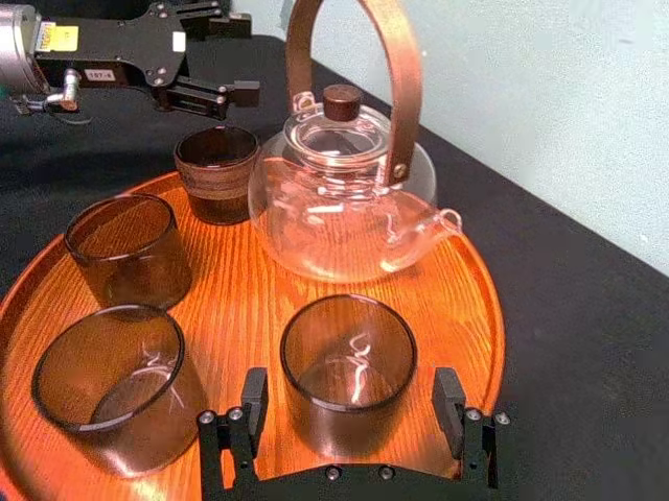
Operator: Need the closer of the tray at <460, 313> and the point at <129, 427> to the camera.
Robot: the point at <129, 427>
